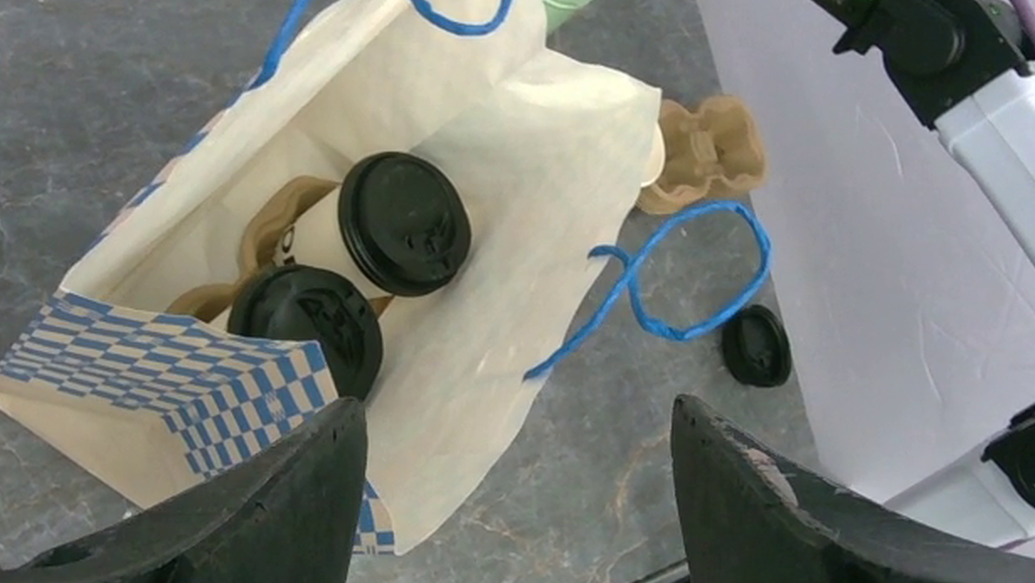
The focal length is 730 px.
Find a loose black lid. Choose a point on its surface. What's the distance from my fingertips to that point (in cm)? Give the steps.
Where the fingertips would meet: at (515, 415), depth ≈ 14.9 cm
Loose black lid: at (756, 346), depth ≈ 80.7 cm
Ahead = object depth - fingertip depth = 80.7 - 14.9 = 65.8 cm
Right of the fingertips ≈ 25.9 cm
Down from the fingertips ≈ 0.6 cm
Distance = √(ahead² + right² + down²) = √(65.8² + 25.9² + 0.6²) = 70.7 cm
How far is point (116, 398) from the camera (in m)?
0.336
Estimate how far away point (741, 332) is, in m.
0.797
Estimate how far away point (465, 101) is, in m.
0.392
